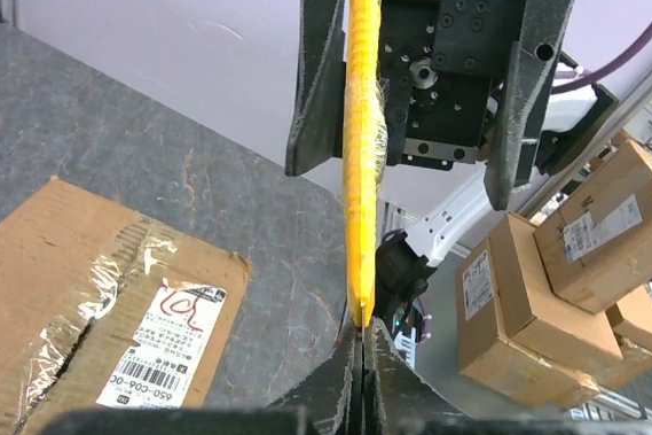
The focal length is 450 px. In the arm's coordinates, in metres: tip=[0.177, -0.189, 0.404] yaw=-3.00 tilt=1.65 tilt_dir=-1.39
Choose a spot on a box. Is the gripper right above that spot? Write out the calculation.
Box: pixel (76, 277)
Going straight down, the gripper lands: below the image
Gap right in the image ≈ -0.142 m
Gap up in the image ≈ 0.140 m
Image right, in the arm's axes = (cos(yaw), sin(yaw)) = (cos(-3.00), sin(-3.00)) = (-0.990, -0.141)
Image up, in the arm's axes = (-sin(yaw), cos(yaw)) = (0.141, -0.990)
Move = gap right × image right + gap up × image up = -0.142 × (-0.990, -0.141) + 0.140 × (0.141, -0.990) = (0.160, -0.119) m
Goal = tip + move = (0.177, -0.189) + (0.160, -0.119) = (0.337, -0.308) m
Length of the move = √(0.160² + (-0.119)²) = 0.199 m
Lined up (within 0.02 m)? 0.199 ≥ 0.02, so no
